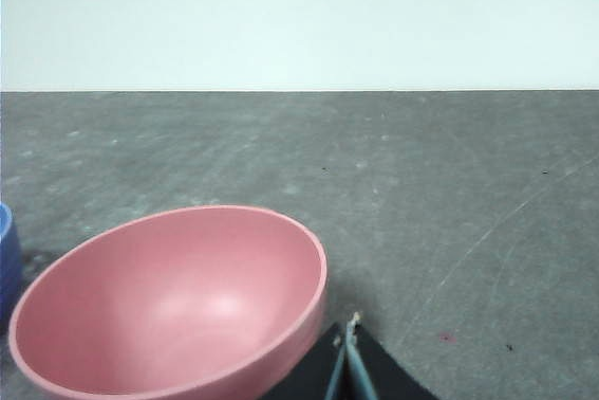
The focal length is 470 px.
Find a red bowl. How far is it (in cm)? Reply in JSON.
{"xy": [170, 320], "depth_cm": 30.1}
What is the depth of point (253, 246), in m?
0.301
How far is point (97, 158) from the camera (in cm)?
56.7
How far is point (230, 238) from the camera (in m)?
0.304
